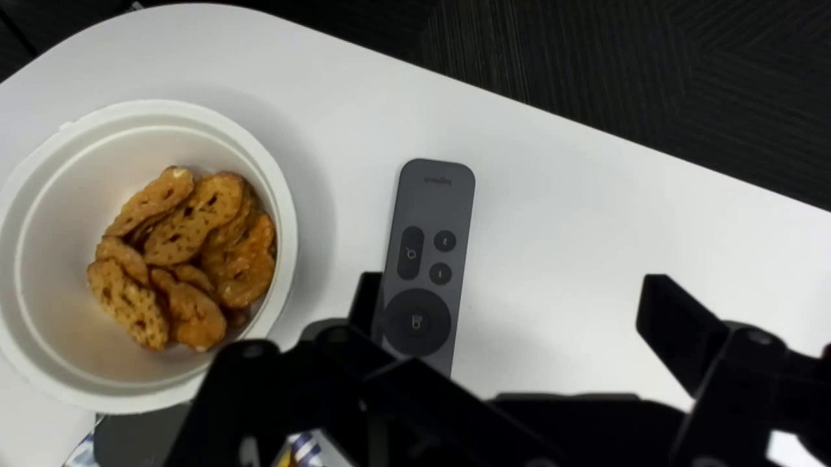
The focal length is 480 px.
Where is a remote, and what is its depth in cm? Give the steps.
Position in the image: (432, 208)
Opposite edges: (385, 260), (463, 271)
Size in pixels = √((463 - 385)² + (271 - 260)²) = 79 px
Real size ≈ 4.6 cm
Depth = focal length × real size / size in pixels = 480 × 4.6 / 79 = 27.9 cm
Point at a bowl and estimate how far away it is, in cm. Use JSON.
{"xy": [71, 194], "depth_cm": 25.7}
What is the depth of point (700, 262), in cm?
28.2
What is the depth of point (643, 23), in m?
1.152
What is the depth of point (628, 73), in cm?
112.6
